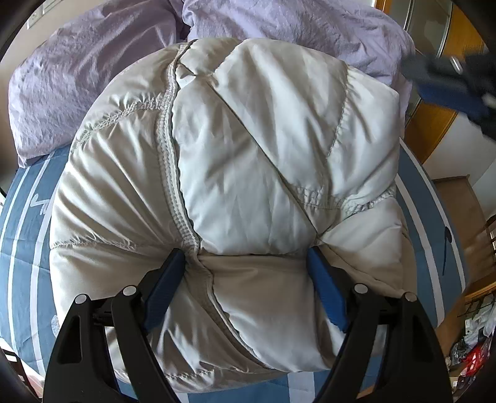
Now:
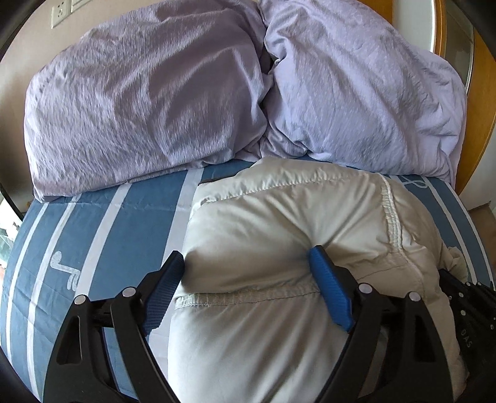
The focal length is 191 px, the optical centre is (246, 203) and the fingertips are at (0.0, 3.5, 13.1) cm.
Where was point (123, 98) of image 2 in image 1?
[80, 74]
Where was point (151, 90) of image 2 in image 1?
[98, 65]
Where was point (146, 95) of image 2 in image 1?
[95, 70]
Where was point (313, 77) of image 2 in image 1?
[210, 35]
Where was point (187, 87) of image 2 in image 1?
[121, 60]
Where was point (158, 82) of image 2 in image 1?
[103, 59]
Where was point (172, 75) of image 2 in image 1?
[112, 53]
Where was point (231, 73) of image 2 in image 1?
[153, 44]
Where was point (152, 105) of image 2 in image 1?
[99, 76]
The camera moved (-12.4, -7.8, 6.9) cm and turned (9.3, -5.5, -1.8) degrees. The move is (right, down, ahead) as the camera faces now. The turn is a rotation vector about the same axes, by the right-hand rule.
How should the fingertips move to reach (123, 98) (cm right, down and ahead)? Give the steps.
In image 1: (80, 74)
Lens distortion: too large to triangulate
Depth ≈ 19.6 cm
Right of the camera ≈ -17.3 cm
Down from the camera ≈ -14.7 cm
Offset = (right, down, depth) - fingertips = (-17.3, -14.7, 19.6) - (0.0, 3.5, 13.1) = (-17.3, -18.2, 6.5) cm
Would the fingertips close on that exact spot? no
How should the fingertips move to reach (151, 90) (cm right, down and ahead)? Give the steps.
In image 1: (98, 65)
Lens distortion: too large to triangulate
Depth ≈ 20.3 cm
Right of the camera ≈ -13.0 cm
Down from the camera ≈ -15.4 cm
Offset = (right, down, depth) - fingertips = (-13.0, -15.4, 20.3) - (0.0, 3.5, 13.1) = (-13.0, -18.9, 7.2) cm
Would the fingertips close on that exact spot? no
